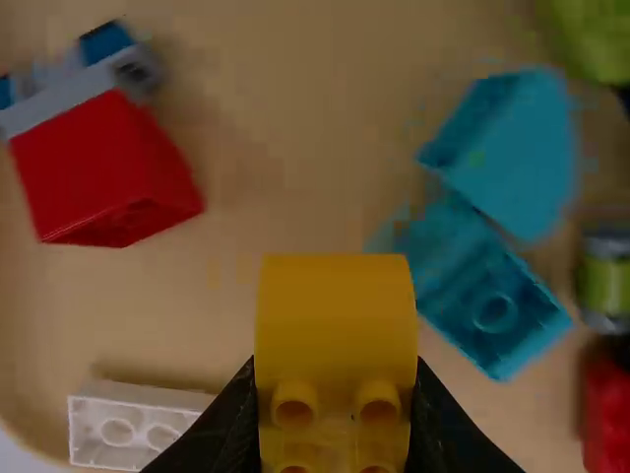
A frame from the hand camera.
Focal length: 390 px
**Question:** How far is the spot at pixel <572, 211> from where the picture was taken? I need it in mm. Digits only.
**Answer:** 127

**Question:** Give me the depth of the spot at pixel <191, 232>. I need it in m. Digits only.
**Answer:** 0.13

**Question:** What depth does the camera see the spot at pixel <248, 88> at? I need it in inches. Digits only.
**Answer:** 4

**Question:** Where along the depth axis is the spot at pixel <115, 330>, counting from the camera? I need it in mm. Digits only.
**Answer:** 134

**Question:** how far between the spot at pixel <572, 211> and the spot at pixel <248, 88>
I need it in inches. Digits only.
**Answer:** 4

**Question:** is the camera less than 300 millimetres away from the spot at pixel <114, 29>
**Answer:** Yes.

